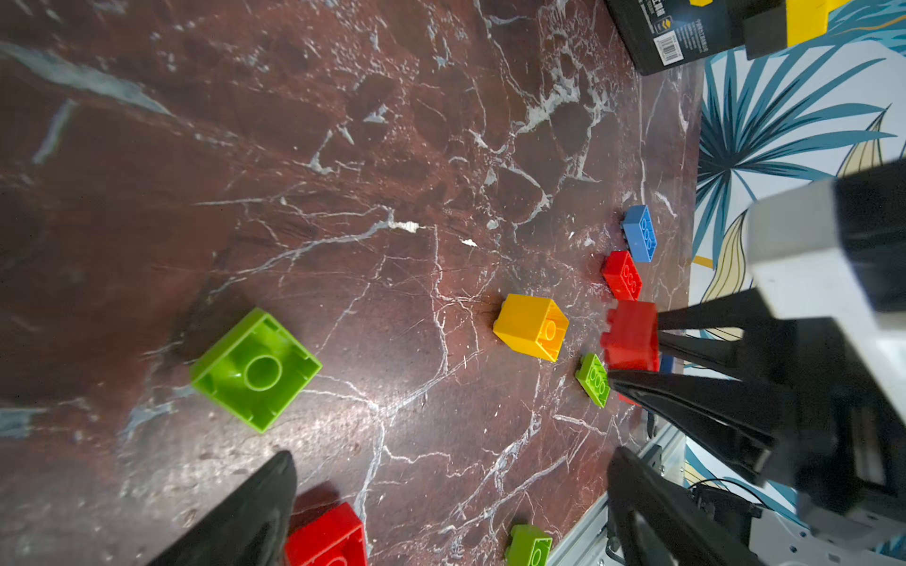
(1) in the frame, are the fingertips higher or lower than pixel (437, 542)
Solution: In the frame, the fingertips appear higher than pixel (437, 542).
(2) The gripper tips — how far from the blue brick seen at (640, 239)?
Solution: 15.4 inches away.
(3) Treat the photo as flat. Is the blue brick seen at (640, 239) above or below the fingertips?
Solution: In the photo, the blue brick seen at (640, 239) is above the fingertips.
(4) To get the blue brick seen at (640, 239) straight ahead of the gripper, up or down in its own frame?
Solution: You'd move down.
